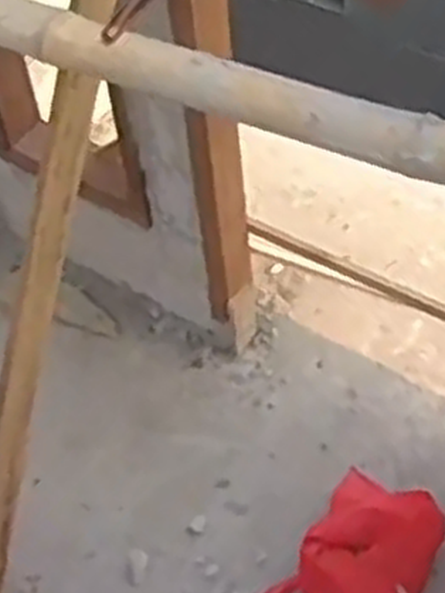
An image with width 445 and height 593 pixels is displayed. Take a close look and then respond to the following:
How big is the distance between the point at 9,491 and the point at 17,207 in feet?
2.922

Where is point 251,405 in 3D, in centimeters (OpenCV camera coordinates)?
(7.5, 26.2, 249.4)

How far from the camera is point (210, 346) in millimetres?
2579

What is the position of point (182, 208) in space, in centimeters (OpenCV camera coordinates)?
(-8.8, -19.4, 220.1)

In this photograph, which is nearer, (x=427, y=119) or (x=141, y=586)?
(x=427, y=119)

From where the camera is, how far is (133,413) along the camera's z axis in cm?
243.1

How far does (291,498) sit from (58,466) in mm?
532

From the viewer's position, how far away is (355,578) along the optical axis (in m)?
2.132

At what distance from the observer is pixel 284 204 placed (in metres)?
2.783

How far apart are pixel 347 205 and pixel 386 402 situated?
0.575 m

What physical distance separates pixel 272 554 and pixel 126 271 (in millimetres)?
780

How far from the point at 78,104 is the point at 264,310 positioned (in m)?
1.067

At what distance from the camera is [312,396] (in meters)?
2.499

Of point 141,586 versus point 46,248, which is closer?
point 46,248

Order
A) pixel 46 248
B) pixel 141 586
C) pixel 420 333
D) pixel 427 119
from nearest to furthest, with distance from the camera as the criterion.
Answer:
pixel 427 119, pixel 46 248, pixel 141 586, pixel 420 333

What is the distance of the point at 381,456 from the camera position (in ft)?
7.957

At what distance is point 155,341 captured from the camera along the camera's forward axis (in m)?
2.545

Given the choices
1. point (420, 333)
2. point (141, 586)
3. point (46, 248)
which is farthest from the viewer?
point (420, 333)

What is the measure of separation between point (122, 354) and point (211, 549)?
1.634 ft

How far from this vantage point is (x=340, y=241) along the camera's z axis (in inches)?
108.56

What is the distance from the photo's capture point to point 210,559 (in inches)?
90.99

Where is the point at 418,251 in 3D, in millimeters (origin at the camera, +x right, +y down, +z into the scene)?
(531, -120, 2663)
